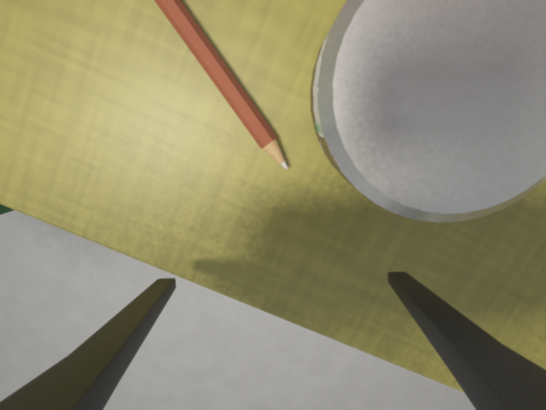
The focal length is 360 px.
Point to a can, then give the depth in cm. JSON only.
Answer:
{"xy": [435, 103], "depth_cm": 10.7}

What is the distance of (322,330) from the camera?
0.536 feet

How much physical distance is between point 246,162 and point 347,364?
102.7 centimetres

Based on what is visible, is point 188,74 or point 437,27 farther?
point 188,74

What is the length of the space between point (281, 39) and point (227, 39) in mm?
20

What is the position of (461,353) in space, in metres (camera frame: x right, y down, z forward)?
(0.043, 0.033, 0.081)

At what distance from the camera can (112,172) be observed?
148 mm

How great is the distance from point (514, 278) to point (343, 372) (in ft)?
3.26

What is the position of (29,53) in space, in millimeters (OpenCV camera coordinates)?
(-94, -58, 138)

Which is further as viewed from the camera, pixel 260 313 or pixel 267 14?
pixel 260 313

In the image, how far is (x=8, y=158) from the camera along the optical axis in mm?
148

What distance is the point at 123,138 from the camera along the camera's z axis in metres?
0.14

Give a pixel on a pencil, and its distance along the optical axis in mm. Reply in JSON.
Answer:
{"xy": [221, 77], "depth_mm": 132}

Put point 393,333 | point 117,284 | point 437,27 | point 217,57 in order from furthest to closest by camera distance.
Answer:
point 117,284
point 393,333
point 217,57
point 437,27

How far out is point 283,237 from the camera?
154mm

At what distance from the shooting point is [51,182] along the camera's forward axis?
0.15 meters

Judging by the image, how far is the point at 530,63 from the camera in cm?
10.4

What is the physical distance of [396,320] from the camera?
0.16 m

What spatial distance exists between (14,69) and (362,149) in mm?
137
